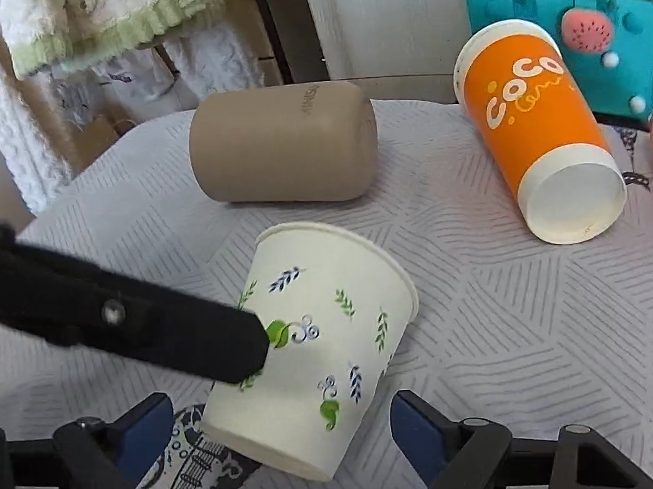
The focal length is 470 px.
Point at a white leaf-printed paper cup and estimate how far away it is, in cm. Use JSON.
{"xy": [317, 359], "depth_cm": 14.2}
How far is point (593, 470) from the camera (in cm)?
6.9
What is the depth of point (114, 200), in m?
0.389
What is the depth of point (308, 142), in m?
0.249
